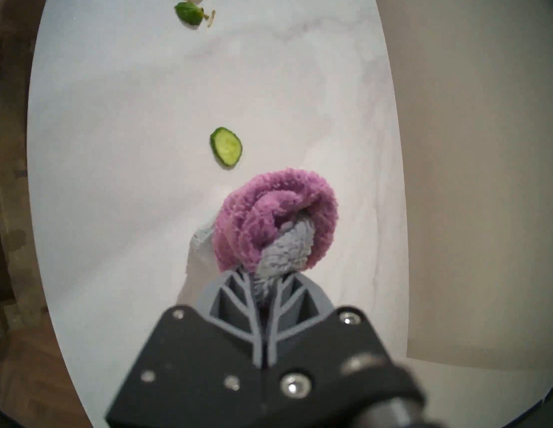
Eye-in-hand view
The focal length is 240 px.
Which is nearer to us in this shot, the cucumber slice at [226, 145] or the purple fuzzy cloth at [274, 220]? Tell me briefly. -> It's the purple fuzzy cloth.
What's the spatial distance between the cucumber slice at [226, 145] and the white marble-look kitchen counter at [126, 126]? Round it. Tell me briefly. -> My estimate is 8 centimeters.
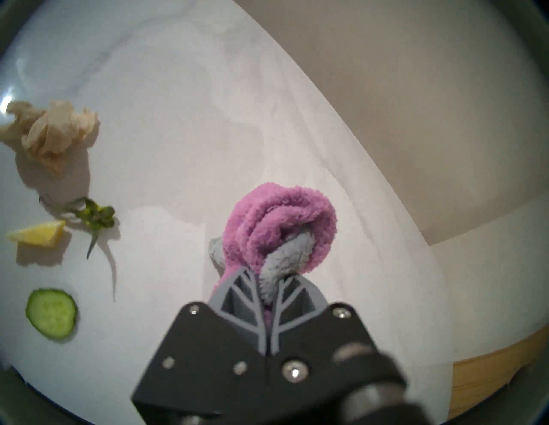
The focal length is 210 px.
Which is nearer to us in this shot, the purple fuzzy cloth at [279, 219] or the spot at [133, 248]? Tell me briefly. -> It's the purple fuzzy cloth at [279, 219].
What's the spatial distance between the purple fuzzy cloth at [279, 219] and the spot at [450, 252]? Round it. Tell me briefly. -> My estimate is 111 centimeters.
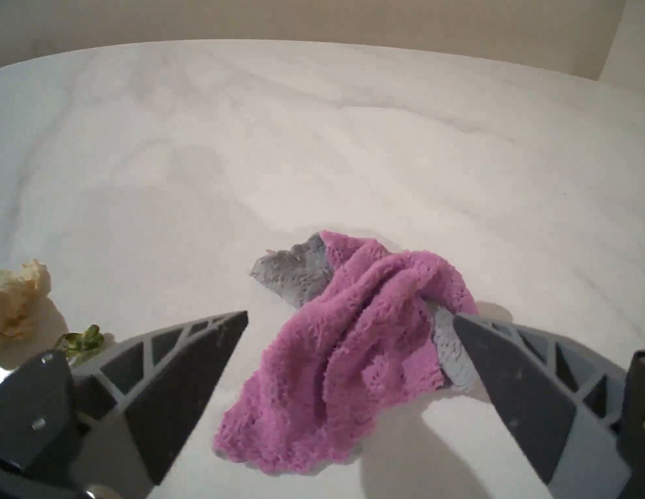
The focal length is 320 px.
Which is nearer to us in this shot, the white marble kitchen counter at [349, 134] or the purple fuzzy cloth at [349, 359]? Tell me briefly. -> It's the purple fuzzy cloth.
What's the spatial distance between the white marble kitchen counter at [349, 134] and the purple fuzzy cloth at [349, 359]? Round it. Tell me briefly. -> My estimate is 25 centimeters.
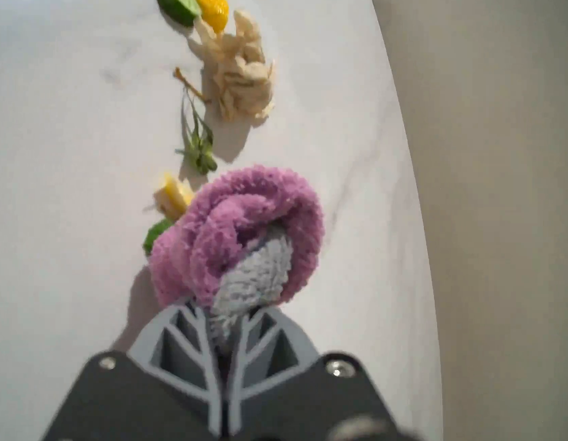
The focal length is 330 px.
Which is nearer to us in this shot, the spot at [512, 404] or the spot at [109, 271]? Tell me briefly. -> It's the spot at [109, 271].
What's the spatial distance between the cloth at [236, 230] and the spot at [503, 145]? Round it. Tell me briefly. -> My estimate is 94 centimeters.
